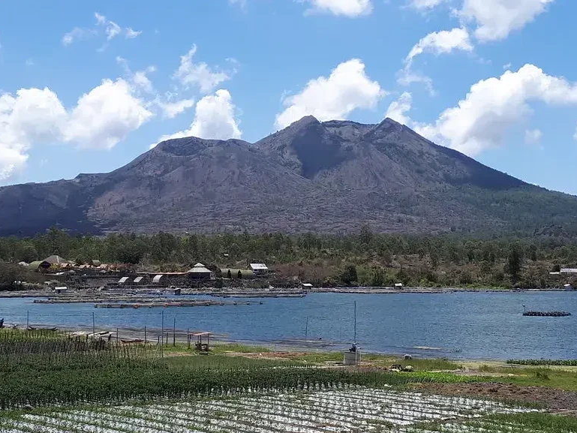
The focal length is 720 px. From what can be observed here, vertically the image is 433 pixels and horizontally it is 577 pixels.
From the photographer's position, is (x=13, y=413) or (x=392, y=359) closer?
(x=13, y=413)

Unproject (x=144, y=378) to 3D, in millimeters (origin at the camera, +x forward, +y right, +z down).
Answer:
(26452, -5306, 5974)

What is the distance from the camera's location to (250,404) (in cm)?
2337

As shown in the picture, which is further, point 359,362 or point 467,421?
point 359,362

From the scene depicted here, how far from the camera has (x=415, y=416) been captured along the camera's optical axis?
21.5 metres

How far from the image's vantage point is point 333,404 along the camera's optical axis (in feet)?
77.4

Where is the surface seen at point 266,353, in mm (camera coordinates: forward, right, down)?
(44008, -1333, 8383)

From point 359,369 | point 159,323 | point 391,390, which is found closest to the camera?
point 391,390

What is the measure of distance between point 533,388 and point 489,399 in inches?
155

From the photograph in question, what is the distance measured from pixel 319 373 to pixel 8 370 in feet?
41.3

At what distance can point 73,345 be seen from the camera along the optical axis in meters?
39.3

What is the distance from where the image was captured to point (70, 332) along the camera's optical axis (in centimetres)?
5190

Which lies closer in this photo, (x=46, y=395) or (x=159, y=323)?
(x=46, y=395)

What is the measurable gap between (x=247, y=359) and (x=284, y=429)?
61.3 ft

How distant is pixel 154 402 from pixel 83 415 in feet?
9.63

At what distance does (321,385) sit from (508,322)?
55.4 m

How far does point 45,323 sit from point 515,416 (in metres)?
58.0

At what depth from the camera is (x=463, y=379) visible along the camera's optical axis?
30223 millimetres

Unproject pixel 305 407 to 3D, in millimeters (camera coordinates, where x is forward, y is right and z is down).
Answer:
(22965, 554, 6106)

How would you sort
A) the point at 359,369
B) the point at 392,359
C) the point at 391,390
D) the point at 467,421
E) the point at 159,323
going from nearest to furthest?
1. the point at 467,421
2. the point at 391,390
3. the point at 359,369
4. the point at 392,359
5. the point at 159,323

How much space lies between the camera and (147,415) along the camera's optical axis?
21274 mm

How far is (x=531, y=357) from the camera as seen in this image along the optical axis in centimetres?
4703

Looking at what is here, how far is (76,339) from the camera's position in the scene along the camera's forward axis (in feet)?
140
